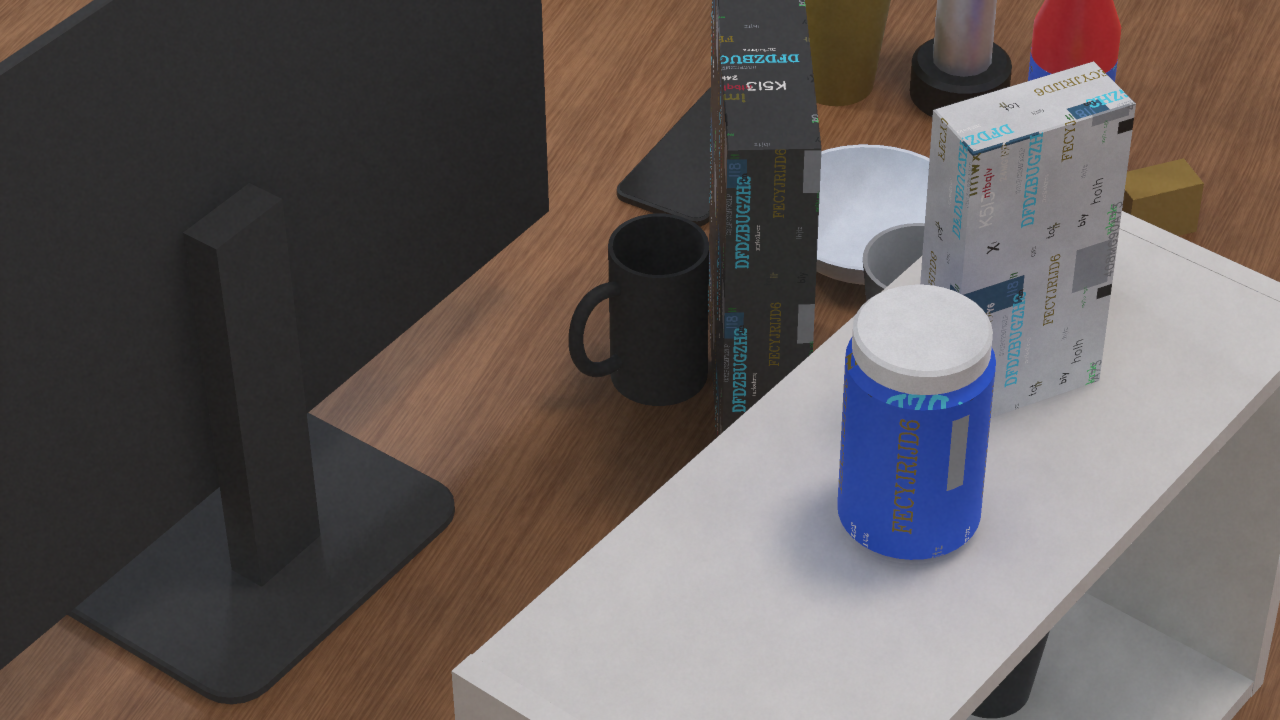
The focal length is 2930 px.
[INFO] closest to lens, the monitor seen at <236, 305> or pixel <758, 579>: Pixel <758, 579>.
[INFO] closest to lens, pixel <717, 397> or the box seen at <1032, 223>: The box seen at <1032, 223>.
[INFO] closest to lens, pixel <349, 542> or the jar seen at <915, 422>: The jar seen at <915, 422>.
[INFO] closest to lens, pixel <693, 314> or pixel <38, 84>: Pixel <38, 84>.
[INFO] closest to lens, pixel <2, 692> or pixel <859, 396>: Pixel <859, 396>.
